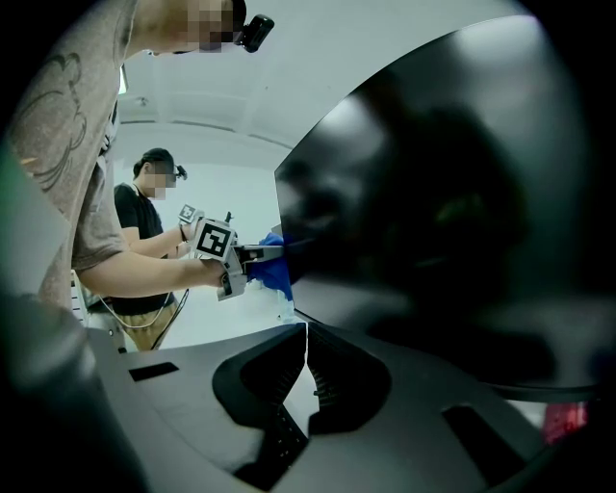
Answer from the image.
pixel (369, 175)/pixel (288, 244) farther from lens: Pixel (288, 244).
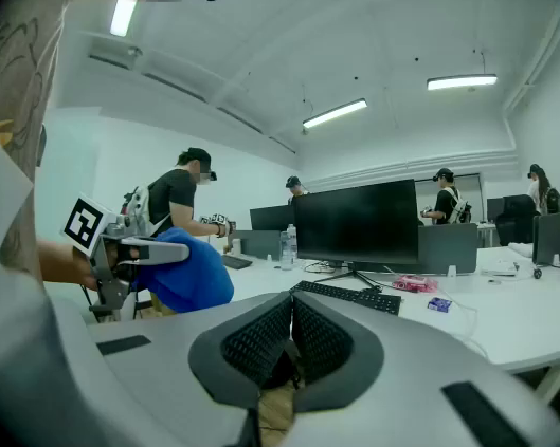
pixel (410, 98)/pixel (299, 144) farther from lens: Pixel (299, 144).
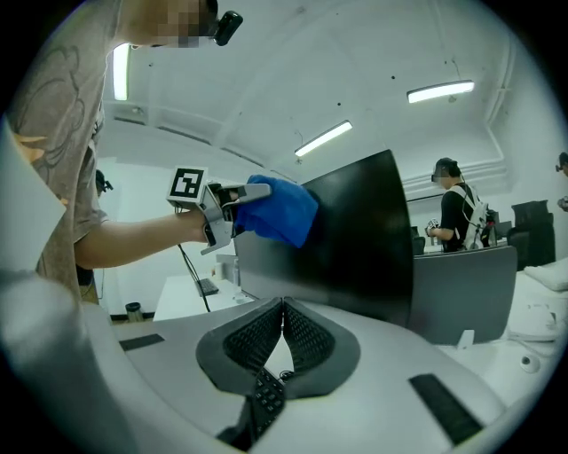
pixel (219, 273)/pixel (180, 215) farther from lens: Pixel (219, 273).
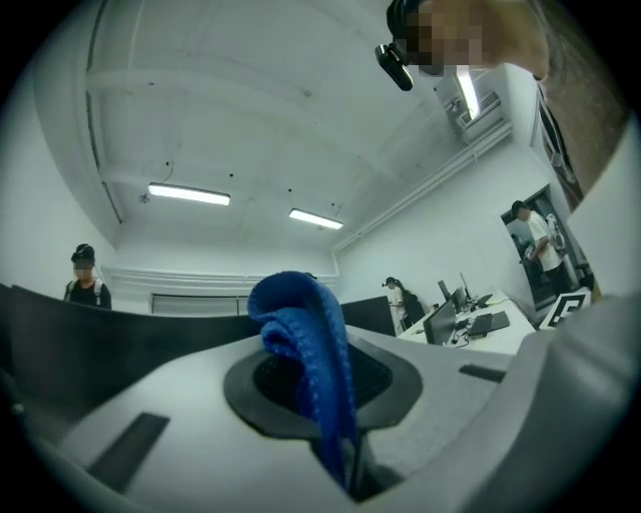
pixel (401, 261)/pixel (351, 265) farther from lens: Pixel (351, 265).
